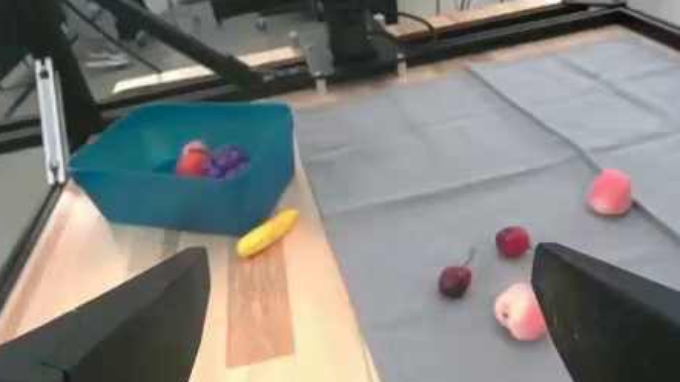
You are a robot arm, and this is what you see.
Q1. What depth would a depth sensor at the camera report for the point at (333, 40), in mm?
A1. 637 mm

Q2. How much deeper does the point at (28, 158) sit in the image than the point at (591, 347), in mm?
A2. 530 mm

Q3. How far is the point at (194, 51) from me, looking through this camera, in mm?
A3. 598 mm

Q4. Which would the camera see as farther away: the point at (617, 372) or the point at (508, 292)?
A4. The point at (508, 292)

Q5. Find the real distance, not the image one, between the point at (344, 336) and the point at (508, 292). Give it in mm.
A5. 107 mm

Q6. distance camera the point at (344, 336)
Give it in mm.
A6. 327 mm

